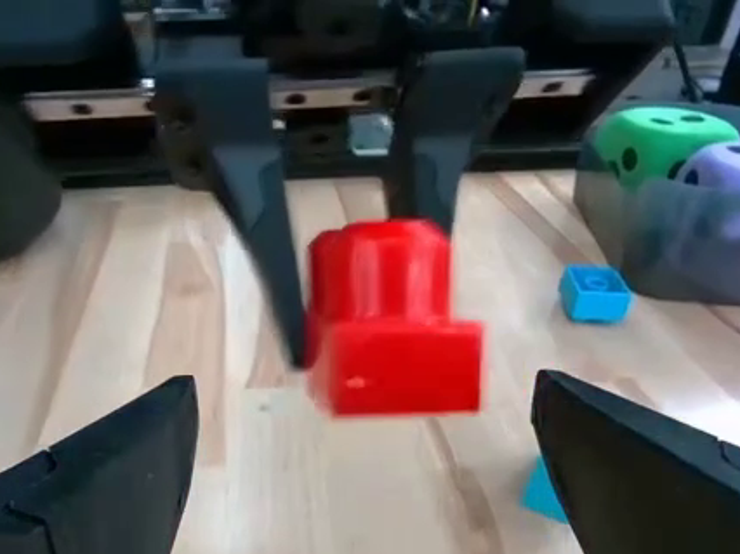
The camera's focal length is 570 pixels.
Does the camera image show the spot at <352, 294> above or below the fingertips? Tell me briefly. The spot at <352, 294> appears above the fingertips in the camera image.
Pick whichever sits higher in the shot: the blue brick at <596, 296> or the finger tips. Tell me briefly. In the shot, the blue brick at <596, 296> appears higher than the finger tips.
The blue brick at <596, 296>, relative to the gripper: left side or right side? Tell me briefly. right
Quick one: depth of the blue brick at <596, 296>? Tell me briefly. Roughly 342 millimeters from the viewpoint.
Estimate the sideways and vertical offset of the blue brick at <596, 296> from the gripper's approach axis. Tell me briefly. You'd move 155 millimeters right and 58 millimeters down.
